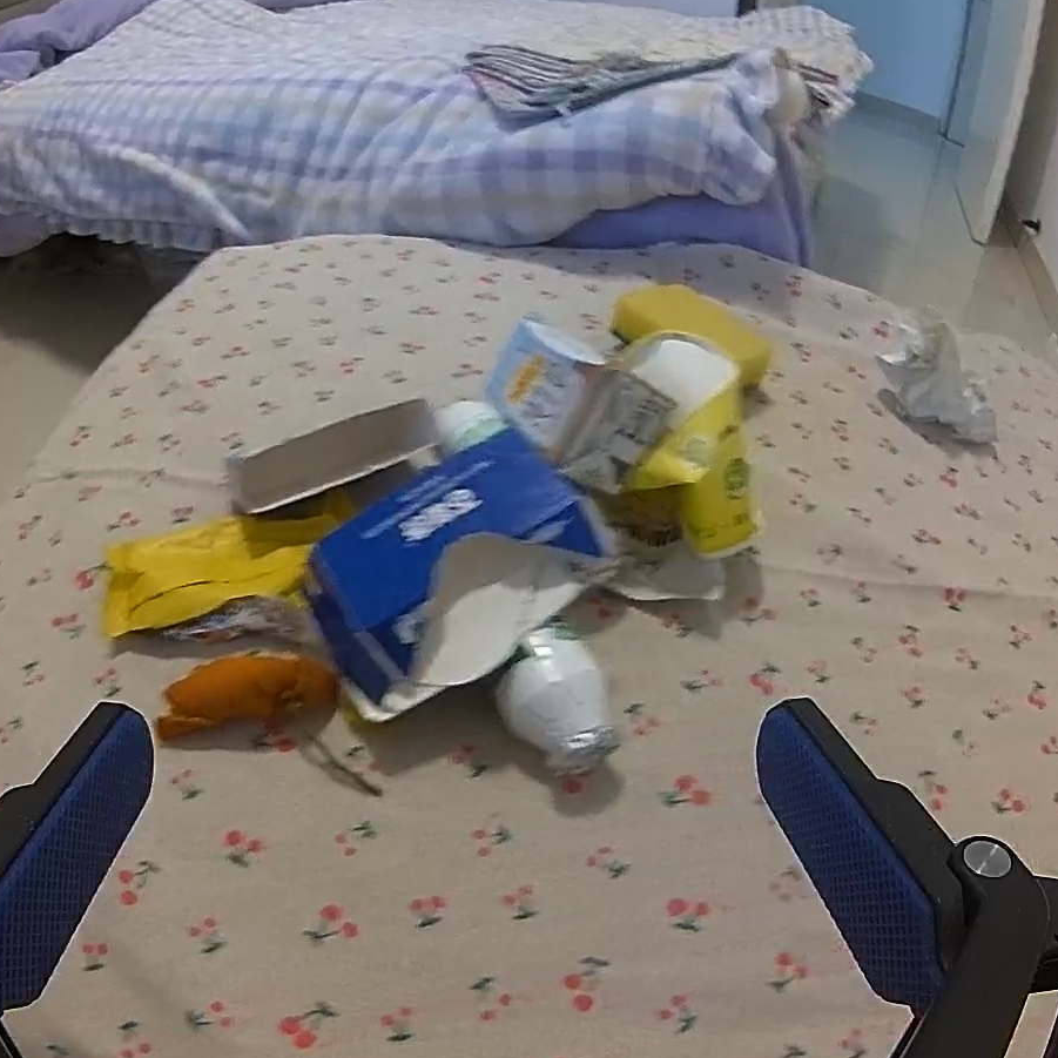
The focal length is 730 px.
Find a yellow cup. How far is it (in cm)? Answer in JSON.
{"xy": [700, 457], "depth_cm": 26.6}
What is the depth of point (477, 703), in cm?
26.7
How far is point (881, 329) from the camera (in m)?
0.47
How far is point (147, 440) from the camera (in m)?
0.38
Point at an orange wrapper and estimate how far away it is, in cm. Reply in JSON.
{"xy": [248, 692], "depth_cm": 24.6}
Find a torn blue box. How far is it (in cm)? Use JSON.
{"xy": [443, 544], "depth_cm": 25.3}
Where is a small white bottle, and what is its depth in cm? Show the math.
Position in the image: (556, 695)
Opposite edges: (512, 734), (603, 673)
Size in the image = √((603 − 512)² + (734 − 673)²) = 110 px
True size ≈ 3.7 cm
Distance = focal length × true size ÷ size in the image = 730 × 3.7 ÷ 110 = 24.6 cm
